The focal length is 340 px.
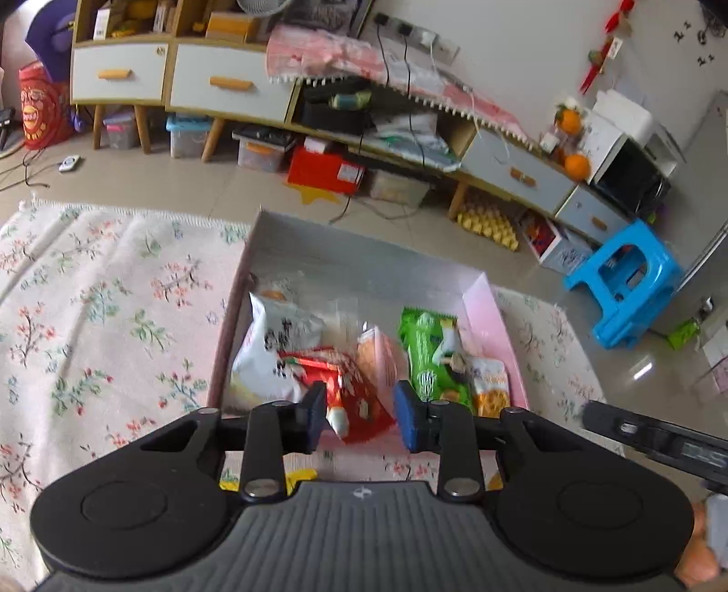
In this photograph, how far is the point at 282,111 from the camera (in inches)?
31.28

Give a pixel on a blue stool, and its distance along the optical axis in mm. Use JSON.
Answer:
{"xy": [628, 282], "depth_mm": 1233}

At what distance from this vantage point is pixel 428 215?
1.13 metres

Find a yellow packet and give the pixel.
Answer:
(300, 476)

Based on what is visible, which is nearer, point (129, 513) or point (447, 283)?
point (129, 513)

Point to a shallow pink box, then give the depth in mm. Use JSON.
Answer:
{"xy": [364, 245], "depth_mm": 321}

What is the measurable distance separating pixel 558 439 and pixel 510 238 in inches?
50.36

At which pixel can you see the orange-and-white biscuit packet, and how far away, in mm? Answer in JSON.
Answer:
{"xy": [489, 387], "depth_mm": 262}

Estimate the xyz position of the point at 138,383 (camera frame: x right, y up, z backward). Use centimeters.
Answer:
(-15.3, -5.1, -19.3)

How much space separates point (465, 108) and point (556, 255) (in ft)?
2.41

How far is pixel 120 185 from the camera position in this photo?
2.401 feet

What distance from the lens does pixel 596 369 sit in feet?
3.13

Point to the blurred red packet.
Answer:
(351, 392)

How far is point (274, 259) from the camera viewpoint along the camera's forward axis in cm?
29.9

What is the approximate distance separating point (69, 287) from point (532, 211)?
155.1cm

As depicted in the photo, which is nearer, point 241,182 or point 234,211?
point 234,211

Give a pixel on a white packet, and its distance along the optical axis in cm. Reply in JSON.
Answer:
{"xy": [273, 351], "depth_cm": 19.9}

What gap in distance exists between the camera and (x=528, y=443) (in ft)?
0.24

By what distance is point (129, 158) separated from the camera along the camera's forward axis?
81.1 centimetres

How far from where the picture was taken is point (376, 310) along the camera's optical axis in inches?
12.50

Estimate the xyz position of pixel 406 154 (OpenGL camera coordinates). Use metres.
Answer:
(0.128, 0.441, -0.887)

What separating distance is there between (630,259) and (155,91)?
191.0 cm

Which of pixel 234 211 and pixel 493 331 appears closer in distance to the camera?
pixel 493 331
